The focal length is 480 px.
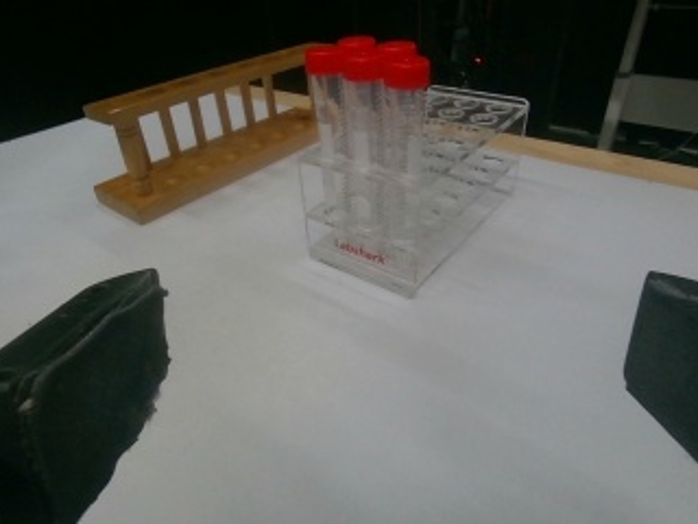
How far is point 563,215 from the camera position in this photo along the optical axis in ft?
1.13

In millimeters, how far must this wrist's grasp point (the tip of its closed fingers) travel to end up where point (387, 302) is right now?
164

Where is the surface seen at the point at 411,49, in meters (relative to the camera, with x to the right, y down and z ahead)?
(0.032, -0.109, 0.243)

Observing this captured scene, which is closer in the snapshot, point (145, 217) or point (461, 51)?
point (145, 217)

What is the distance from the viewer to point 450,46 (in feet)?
6.27

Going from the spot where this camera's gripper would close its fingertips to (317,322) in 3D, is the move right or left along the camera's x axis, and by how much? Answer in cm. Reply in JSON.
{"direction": "left", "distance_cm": 2.6}

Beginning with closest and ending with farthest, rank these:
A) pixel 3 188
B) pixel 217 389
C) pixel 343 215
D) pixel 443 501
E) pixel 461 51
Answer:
pixel 443 501
pixel 217 389
pixel 343 215
pixel 3 188
pixel 461 51

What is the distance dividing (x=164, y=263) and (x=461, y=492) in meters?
0.23

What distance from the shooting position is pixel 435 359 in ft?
0.78

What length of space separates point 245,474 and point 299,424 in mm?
31

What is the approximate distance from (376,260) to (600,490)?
0.15 metres

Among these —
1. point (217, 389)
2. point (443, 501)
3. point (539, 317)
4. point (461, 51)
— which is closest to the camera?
point (443, 501)

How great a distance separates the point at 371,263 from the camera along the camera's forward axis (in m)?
0.28

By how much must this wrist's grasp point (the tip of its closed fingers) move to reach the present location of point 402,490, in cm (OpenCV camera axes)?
(1.2, 8.2, 7.0)

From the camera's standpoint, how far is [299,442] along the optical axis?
201mm

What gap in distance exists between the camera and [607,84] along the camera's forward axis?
77.08 inches

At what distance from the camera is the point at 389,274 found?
0.28 m

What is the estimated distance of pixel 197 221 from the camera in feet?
1.18

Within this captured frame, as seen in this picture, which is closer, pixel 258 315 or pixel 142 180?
pixel 258 315

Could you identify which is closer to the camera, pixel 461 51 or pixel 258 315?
pixel 258 315

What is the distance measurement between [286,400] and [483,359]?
98 millimetres

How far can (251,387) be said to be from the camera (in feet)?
0.74

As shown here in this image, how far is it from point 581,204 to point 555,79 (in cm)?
140.1

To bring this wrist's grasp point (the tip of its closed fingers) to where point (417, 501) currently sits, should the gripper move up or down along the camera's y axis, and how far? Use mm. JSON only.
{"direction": "down", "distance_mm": 84}

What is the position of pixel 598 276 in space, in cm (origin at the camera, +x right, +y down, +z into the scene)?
(15.0, 0.8, 28.5)

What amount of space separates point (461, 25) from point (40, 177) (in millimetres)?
1859

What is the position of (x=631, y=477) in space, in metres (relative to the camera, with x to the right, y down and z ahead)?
(0.109, 0.083, 0.182)
